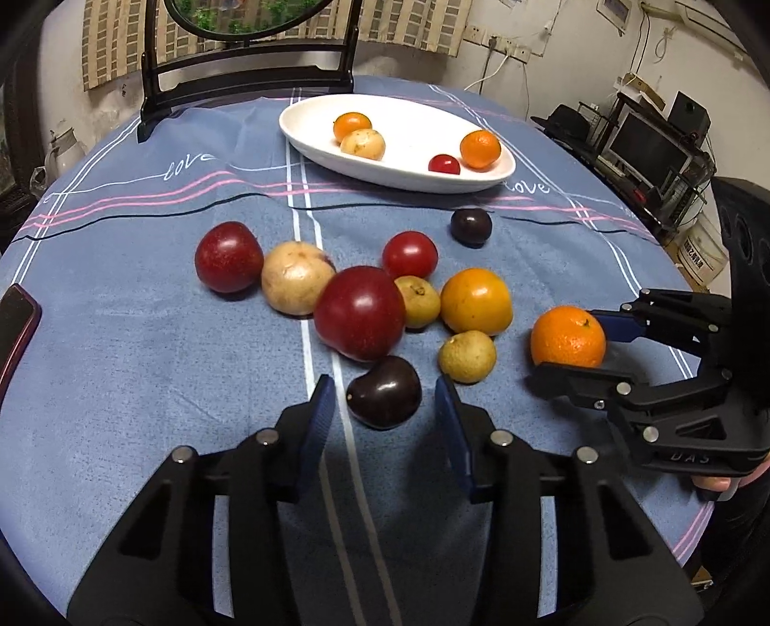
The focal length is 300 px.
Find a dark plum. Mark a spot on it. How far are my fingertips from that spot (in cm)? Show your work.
Where the fingertips would meet: pixel (384, 382), depth ≈ 13.1 cm
Dark plum: pixel (383, 393), depth ≈ 11.0 cm
Forward = object depth − fingertip depth = 11.0 − 13.1 = -2.1 cm
Right of the fingertips ≈ 0.0 cm
Down from the fingertips ≈ -0.1 cm
Straight-line distance = √(forward² + right² + down²) = √((-2.1)² + 0.0² + (-0.1)²) = 2.1 cm
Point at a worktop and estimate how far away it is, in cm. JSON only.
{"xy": [144, 347], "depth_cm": 11.6}
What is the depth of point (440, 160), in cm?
22.7
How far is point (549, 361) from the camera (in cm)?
12.6
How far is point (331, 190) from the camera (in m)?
0.217
